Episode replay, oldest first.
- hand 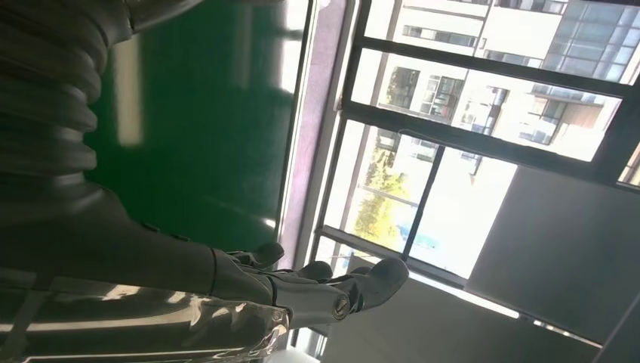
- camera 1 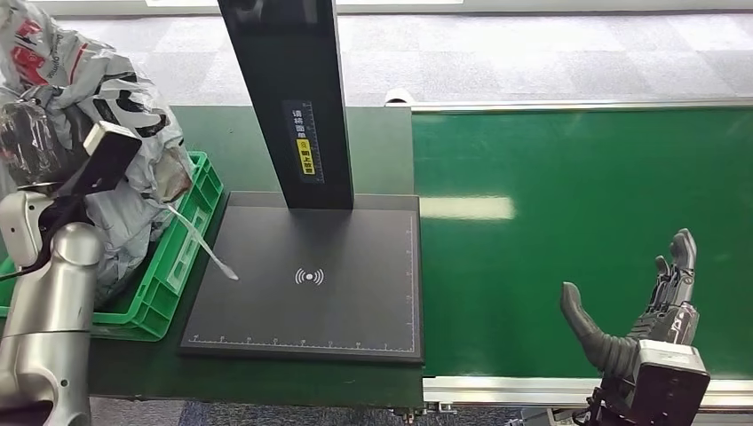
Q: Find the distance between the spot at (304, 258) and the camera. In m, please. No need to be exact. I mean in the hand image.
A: 3.3
